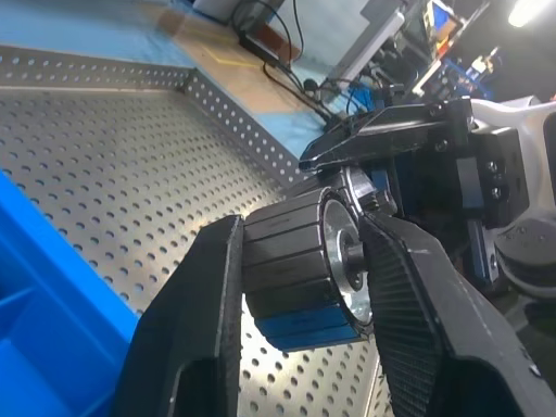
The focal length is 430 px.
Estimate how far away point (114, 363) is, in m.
0.174
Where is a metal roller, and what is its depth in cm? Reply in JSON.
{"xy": [303, 262], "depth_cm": 9.1}
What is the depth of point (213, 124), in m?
0.573
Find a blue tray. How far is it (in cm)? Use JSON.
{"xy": [23, 371], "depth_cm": 18.5}
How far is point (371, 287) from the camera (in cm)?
8.8
